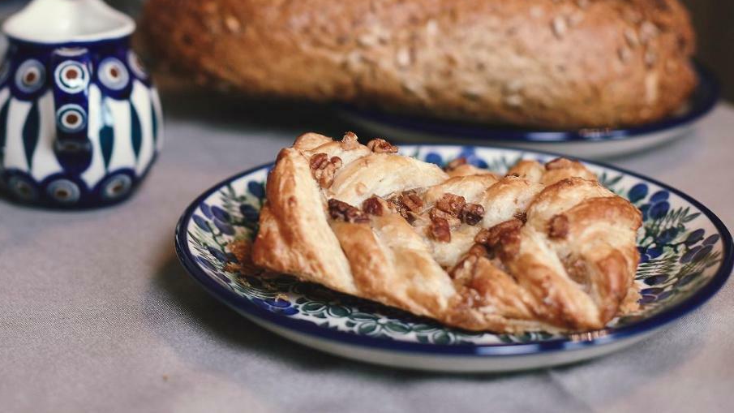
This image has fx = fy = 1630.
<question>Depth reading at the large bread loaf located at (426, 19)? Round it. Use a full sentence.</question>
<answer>The large bread loaf located at (426, 19) appears at a camera distance of 28 inches.</answer>
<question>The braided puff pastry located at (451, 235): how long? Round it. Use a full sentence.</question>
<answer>Physically, the braided puff pastry located at (451, 235) is about 5 inches in length.</answer>
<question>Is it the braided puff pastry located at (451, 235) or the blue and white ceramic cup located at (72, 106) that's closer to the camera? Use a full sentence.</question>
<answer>Of the braided puff pastry located at (451, 235) and the blue and white ceramic cup located at (72, 106), nearest the camera position is the braided puff pastry.</answer>
